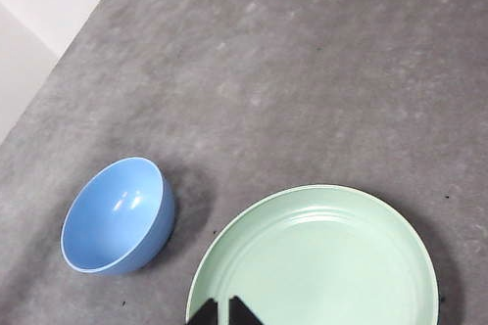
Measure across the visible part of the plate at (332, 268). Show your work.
Actual span ≈ 19.3 cm
Edge pixels: (188, 302), (437, 304)
Apparent span = √((437 - 188)² + (304 - 302)²) = 249 px
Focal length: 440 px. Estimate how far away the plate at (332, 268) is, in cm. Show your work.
Depth = focal length · actual span / apparent span = 440 · 19.3 / 249 = 34.1 cm
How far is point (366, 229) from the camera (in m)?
0.352
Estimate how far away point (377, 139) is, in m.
0.401
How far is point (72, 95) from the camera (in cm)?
76.0
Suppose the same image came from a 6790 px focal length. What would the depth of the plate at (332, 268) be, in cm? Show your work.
Depth = focal length · actual span / apparent span = 6790 · 19.3 / 249 = 526.3 cm
